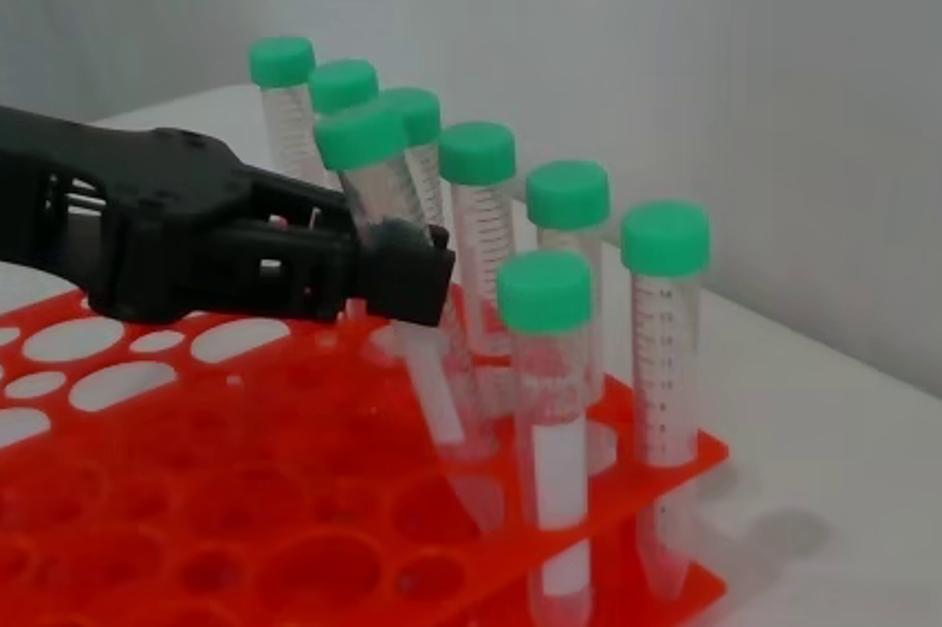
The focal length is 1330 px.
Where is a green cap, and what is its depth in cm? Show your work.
Position in the image: (665, 238)
Edges: (621, 238), (709, 238)
Apparent span = 709 - 621 = 88 px
True span ~ 2.0 cm
Depth = focal length * true span / apparent span = 1330 * 2.0 / 88 = 30.2 cm
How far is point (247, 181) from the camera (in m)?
0.315
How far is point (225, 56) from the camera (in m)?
0.779
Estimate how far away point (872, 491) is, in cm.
40.6
